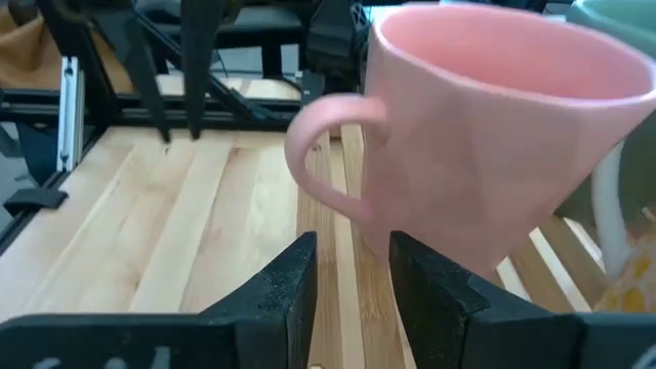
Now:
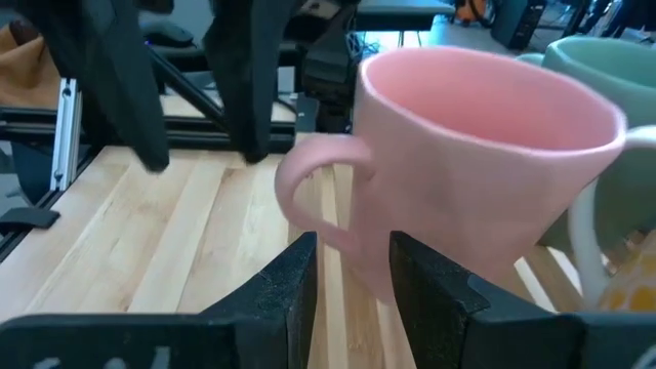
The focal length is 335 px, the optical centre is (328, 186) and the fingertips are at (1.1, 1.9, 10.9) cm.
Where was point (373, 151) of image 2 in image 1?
[390, 111]
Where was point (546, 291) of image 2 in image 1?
[563, 264]
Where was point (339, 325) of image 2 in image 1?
[351, 295]
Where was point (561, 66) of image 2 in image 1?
[588, 22]
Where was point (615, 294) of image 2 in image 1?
[638, 263]
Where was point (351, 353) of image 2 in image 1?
[364, 322]
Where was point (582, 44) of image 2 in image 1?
[612, 1]
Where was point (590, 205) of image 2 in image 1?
[616, 169]
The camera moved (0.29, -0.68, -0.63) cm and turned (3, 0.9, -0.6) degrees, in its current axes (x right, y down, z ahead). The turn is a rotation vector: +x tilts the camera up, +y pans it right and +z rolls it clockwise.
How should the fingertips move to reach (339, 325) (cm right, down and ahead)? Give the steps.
Match in image 1: (351, 295)
Lens distortion: small
Without the rotation = (351, 295) rotated by (-3, -0.9, 0.6) degrees = (345, 315)
Shift in y = 315 - 325 = -10 px
Pixels from centre = 315 - 186 = 129 px
Depth = (focal length · move down - pixels from centre · move ahead) / shift = (335 · (-0.68) - 129 · (-0.63)) / (-10) = (-227.8 - (-81.27)) / (-10) = -146.53 / (-10) = 14.7 cm
Right of the camera = (x - centre x) · depth / focal length = (339 - 328) · 14.7 / 335 = 0.5 cm
Down from the camera = (y - centre y) · depth / focal length = (325 - 186) · 14.7 / 335 = 6.1 cm
From the fingertips = (right, down, depth) - fingertips = (0.5, 6.1, 14.7) - (1.1, 1.9, 10.9) = (-0.6, 4.2, 3.8) cm
Between the fingers? no
